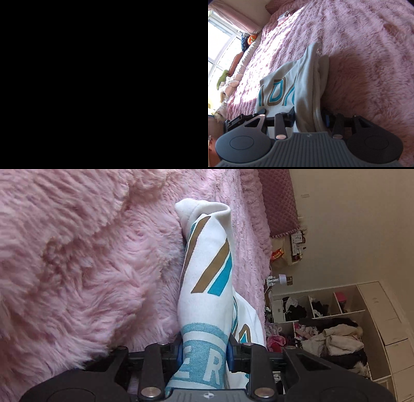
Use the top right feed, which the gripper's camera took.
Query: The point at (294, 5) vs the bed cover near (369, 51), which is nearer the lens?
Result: The bed cover near (369, 51) is nearer the lens.
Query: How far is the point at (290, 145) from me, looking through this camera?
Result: Close to 49 mm.
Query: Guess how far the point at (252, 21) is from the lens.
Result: Estimated at 1189 mm.
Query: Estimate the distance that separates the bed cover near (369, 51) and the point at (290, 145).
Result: I'd say 195 mm.
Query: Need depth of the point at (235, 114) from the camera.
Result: 602 mm.
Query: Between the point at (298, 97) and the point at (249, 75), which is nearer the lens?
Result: The point at (298, 97) sits closer.
